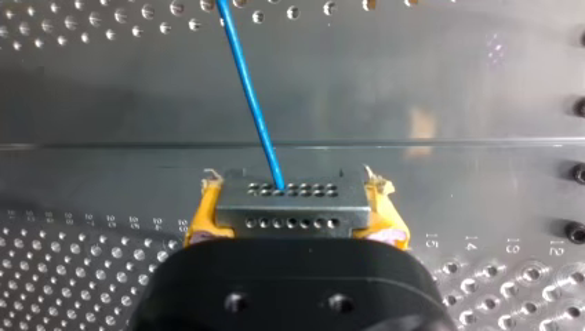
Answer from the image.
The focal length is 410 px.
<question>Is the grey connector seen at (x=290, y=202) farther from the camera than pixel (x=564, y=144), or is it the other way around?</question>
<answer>Pixel (x=564, y=144).</answer>
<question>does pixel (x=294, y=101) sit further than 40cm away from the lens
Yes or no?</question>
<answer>No.</answer>
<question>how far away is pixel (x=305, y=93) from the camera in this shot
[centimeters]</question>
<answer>22.9cm.</answer>
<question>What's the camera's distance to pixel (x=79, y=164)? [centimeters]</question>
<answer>29.7cm.</answer>
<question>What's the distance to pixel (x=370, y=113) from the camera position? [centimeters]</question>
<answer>22.1cm.</answer>
